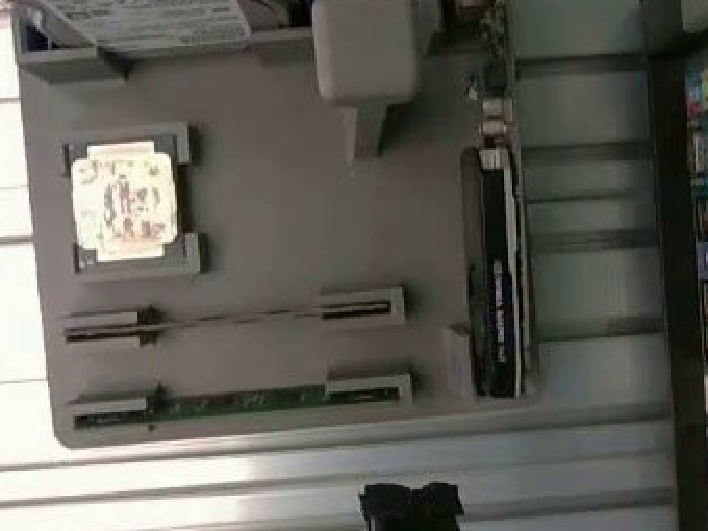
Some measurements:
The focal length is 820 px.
Question: Distance of the surface at column 250, row 319 relative to the surface at column 386, row 338 in centimetres? Round it. Just the number.
Answer: 6

Question: How far does the surface at column 386, row 338 lie from the point of view of this shot in centimetres? Round it. Just the number.
Answer: 36

Question: I'd like the distance from the camera to the surface at column 257, row 305. Use centimetres. Round it. Just the number.
Answer: 36

Question: In three-dimensional space, how far apart are the surface at column 640, row 207 and the surface at column 161, row 338 in centimetres? Round it. Just the number.
Answer: 22

Question: Tell me the distance between the camera and the surface at column 161, row 338. Use centimetres. Round it. Just the number.
Answer: 36

